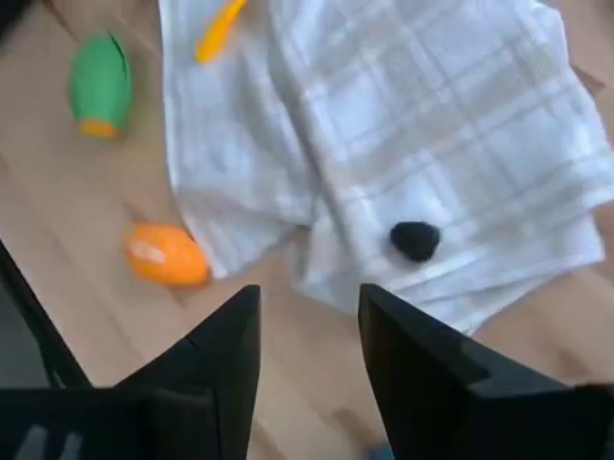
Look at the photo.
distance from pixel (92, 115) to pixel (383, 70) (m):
0.22
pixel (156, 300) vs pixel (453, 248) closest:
pixel (453, 248)
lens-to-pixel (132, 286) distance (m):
0.33
